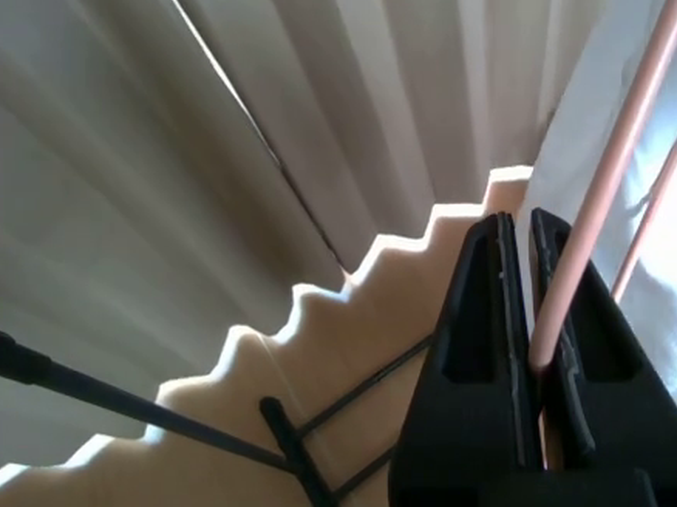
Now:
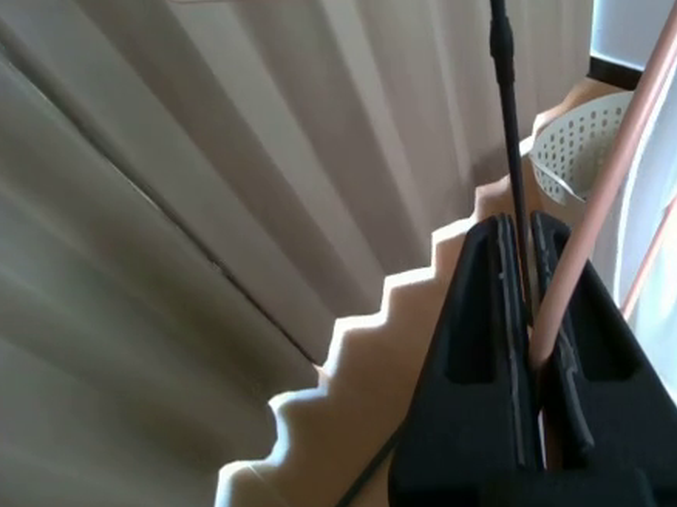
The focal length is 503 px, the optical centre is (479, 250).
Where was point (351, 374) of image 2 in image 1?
[377, 290]
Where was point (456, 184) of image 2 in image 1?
[529, 130]
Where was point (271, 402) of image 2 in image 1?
[294, 288]
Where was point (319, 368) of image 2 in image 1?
[347, 275]
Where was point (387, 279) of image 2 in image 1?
[435, 207]
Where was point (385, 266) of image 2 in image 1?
[437, 193]
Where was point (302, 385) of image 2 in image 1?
[326, 284]
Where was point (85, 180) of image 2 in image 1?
[170, 33]
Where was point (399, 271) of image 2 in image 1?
[449, 202]
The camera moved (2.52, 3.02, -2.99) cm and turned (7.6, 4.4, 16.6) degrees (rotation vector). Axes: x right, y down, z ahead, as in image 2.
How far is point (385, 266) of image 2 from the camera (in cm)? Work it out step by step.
Same point in image 1: (437, 193)
Lens distortion: small
Without the rotation = (437, 193) rotated by (-7.6, -4.4, -16.6) degrees = (393, 279)
Parallax in y = 279 - 266 = 13 px
Pixels from centre = 279 - 250 = 29 px
Depth = (focal length * move down - pixels from centre * move ahead) / parallax = (503 * 3.02 - 29 * (-2.99)) / 13 = (1519.06 - (-86.71)) / 13 = 1605.77 / 13 = 123.5 cm
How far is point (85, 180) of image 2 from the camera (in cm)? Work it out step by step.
Same point in image 1: (170, 33)
Lens distortion: small
Without the rotation = (170, 33) rotated by (-7.6, -4.4, -16.6) degrees = (85, 200)
Parallax in y = 200 - 180 = 20 px
Pixels from centre = 200 - 250 = -50 px
Depth = (focal length * move down - pixels from centre * move ahead) / parallax = (503 * 3.02 - (-50) * (-2.99)) / 20 = (1519.06 - 149.5) / 20 = 1369.56 / 20 = 68.5 cm
